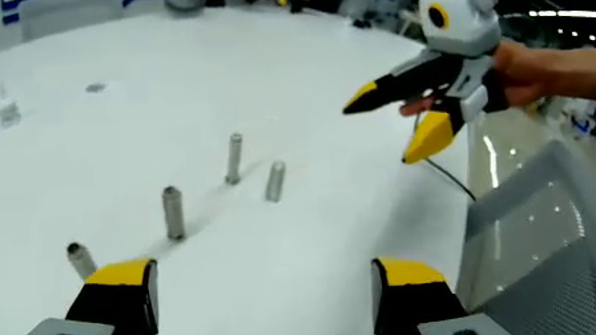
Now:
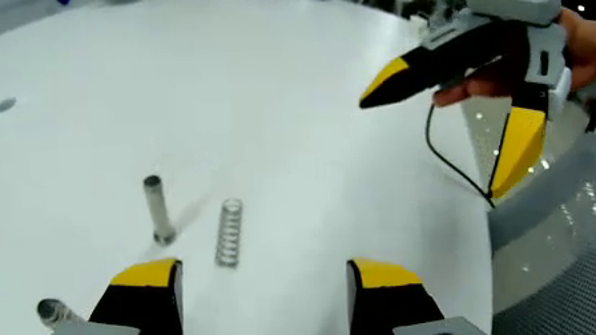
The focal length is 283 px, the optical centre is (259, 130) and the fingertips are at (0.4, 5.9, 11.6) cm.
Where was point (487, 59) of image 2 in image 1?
[440, 83]
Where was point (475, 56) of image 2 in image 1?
[431, 81]
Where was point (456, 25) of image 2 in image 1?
[417, 59]
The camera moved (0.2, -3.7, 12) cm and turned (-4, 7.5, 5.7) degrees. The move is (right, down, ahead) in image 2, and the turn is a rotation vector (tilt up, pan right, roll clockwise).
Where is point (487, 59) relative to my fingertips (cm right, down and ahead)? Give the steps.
Match in image 1: (440, 83)
Lens distortion: too large to triangulate
Depth: about 15.4 cm
Right of the camera: about 16.9 cm
Down from the camera: about -5.3 cm
From the fingertips = (right, down, depth) - fingertips = (16.9, -5.3, 15.4) - (0.4, 5.9, 11.6) = (16.5, -11.2, 3.8) cm
Would the fingertips close on that exact spot? no
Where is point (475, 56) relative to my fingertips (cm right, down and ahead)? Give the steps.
Match in image 1: (431, 81)
Lens distortion: too large to triangulate
Depth: about 15.5 cm
Right of the camera: about 15.6 cm
Down from the camera: about -5.4 cm
From the fingertips = (right, down, depth) - fingertips = (15.6, -5.4, 15.5) - (0.4, 5.9, 11.6) = (15.2, -11.3, 3.9) cm
Would the fingertips close on that exact spot? no
